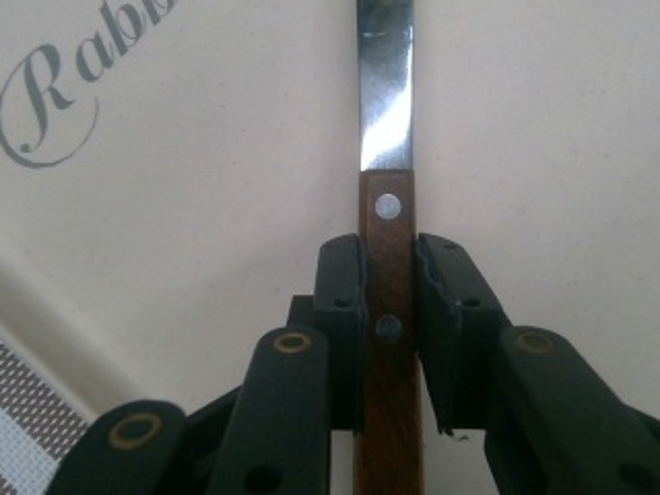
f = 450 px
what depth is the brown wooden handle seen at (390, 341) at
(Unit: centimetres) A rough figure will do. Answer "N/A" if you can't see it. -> Approx. 9 cm.
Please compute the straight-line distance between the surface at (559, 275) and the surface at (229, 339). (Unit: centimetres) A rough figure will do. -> Approx. 9 cm.
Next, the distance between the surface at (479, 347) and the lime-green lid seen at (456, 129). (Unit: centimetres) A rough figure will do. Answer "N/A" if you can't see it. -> N/A
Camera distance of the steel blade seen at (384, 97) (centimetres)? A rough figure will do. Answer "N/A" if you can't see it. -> Approx. 10 cm.
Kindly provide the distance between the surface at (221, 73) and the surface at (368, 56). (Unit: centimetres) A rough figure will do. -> Approx. 5 cm.
